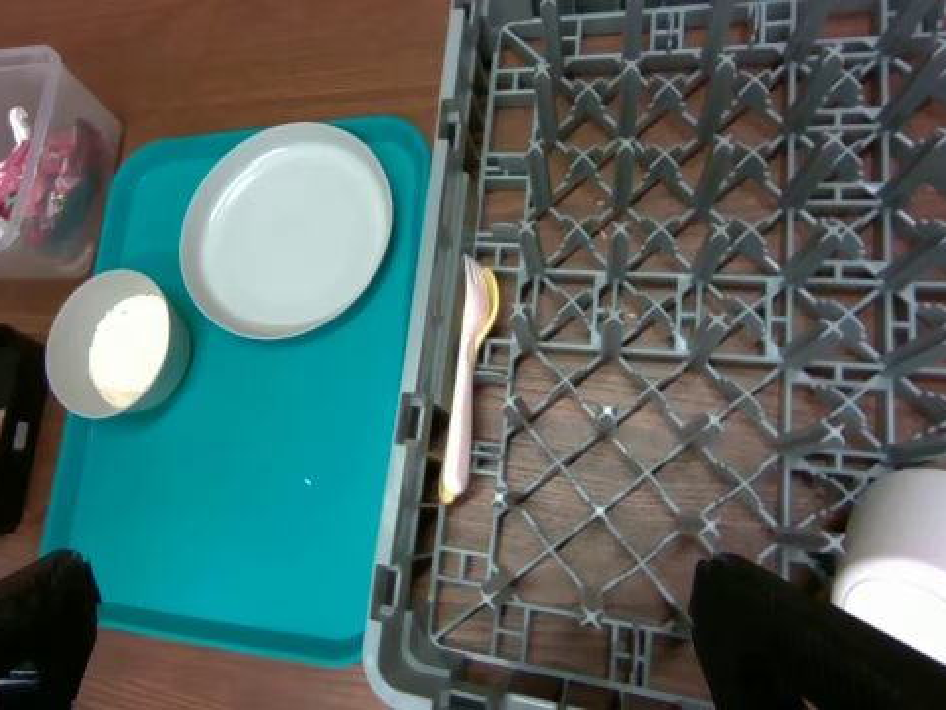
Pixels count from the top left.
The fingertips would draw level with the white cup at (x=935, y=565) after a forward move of 129 millimetres.
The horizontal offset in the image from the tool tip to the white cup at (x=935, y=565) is 220 millimetres to the right.
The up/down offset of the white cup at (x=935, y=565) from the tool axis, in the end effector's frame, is 115 millimetres down.
